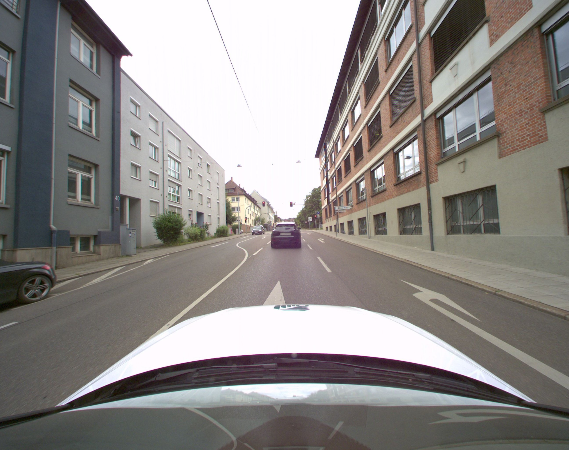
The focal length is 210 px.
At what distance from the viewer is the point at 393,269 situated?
6.97 metres

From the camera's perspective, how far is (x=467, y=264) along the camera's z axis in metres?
6.79

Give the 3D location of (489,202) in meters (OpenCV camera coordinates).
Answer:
(6.76, -0.70, 7.16)

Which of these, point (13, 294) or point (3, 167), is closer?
point (13, 294)

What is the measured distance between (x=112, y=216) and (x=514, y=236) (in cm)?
1797

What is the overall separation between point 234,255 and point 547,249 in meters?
11.0

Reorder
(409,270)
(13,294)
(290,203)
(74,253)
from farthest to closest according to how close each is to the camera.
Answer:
(290,203) → (74,253) → (409,270) → (13,294)

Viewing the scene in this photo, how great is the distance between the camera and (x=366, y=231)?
760 inches

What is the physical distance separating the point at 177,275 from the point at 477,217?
35.3 feet

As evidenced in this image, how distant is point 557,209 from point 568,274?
153cm

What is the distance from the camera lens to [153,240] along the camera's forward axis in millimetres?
19987

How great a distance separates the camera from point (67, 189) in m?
10.0

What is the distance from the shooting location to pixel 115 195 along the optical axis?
12644 millimetres

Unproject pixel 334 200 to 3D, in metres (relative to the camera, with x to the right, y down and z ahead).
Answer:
(6.90, -3.39, 32.04)

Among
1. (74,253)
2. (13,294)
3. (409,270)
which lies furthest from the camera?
(74,253)

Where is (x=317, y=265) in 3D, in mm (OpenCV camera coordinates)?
(1075, 1490, 7762)

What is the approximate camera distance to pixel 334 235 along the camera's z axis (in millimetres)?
23881

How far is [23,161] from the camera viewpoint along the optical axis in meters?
8.34

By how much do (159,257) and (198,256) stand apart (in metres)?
2.91

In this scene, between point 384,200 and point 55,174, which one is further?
point 384,200

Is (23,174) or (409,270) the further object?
(23,174)

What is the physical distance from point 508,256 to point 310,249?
27.3 ft

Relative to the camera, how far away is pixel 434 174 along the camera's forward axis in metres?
9.61
